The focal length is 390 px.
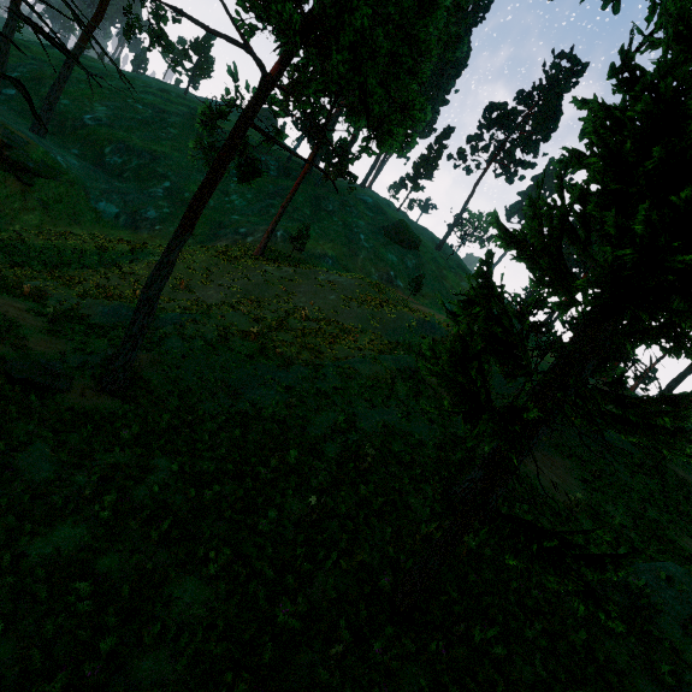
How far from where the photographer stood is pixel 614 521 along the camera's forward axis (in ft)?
18.4

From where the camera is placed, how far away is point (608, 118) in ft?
18.9

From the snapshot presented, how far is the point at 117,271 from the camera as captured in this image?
28219 mm

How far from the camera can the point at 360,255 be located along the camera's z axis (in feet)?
157

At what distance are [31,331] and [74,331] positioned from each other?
140 cm

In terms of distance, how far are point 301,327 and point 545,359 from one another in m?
39.4

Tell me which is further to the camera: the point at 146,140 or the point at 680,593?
the point at 146,140

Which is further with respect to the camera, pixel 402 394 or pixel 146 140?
pixel 146 140

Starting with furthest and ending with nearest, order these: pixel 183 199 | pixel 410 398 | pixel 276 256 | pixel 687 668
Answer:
pixel 183 199 > pixel 276 256 > pixel 410 398 > pixel 687 668

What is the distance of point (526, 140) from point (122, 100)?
2441 inches

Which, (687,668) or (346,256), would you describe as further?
(346,256)

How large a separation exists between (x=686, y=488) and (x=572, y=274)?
22.6 m

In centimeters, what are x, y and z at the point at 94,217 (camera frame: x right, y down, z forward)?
(-2189, -1117, 3467)

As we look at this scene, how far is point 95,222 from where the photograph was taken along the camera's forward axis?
113 ft

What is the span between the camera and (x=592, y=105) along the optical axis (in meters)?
5.83

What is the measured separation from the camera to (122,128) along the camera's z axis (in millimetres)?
47192

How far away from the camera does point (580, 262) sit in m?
65.3

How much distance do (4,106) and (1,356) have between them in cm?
4587

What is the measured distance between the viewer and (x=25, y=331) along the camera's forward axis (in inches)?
624

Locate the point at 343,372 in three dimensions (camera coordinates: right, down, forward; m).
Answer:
(-0.08, 1.30, 18.42)

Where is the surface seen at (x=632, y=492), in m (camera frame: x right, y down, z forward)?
(13.67, 7.01, 17.74)

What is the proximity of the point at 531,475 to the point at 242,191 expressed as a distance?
44.3 m

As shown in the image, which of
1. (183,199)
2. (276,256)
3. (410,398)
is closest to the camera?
(410,398)
